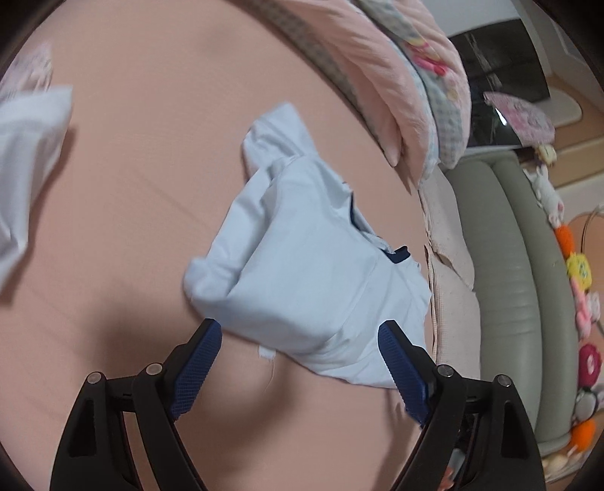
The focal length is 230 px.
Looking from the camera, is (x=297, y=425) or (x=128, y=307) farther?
(x=297, y=425)

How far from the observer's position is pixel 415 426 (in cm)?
32.2

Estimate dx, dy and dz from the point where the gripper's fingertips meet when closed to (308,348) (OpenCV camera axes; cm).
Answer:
(0.8, 3.1, 3.2)

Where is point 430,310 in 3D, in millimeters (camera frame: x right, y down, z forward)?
(316, 124, 483)

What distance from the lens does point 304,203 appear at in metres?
0.17

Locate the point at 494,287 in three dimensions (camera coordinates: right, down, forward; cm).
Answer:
(79.8, 11.9, 69.1)

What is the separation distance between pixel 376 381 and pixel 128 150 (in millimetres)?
327

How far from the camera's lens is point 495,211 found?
32.06 inches

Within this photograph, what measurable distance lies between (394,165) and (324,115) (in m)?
0.26

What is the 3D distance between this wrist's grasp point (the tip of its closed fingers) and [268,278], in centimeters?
2.9

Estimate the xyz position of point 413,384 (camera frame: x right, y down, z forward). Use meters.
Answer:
(0.042, 0.046, 0.068)

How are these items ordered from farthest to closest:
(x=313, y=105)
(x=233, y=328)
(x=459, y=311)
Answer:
(x=459, y=311) → (x=313, y=105) → (x=233, y=328)

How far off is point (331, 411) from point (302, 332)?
122 mm

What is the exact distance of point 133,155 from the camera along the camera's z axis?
0.425 ft

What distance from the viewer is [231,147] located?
0.20 meters

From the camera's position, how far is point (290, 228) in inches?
6.07

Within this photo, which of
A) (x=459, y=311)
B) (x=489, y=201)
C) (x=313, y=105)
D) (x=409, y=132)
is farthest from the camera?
(x=489, y=201)

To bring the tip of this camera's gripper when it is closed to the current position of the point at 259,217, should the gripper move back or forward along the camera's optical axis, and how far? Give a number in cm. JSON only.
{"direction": "forward", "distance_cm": 3.1}

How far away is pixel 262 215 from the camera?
0.16 metres

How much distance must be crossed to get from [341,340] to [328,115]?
378mm

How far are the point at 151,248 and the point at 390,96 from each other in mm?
516

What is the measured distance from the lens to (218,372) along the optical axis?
14.1 cm

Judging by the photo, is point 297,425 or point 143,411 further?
point 297,425

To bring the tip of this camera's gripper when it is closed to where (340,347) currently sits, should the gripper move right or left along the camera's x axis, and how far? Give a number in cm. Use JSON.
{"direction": "right", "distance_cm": 3.4}

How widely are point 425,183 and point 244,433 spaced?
86.1 cm

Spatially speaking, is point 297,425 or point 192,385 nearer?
point 192,385

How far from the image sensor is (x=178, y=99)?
0.16 metres
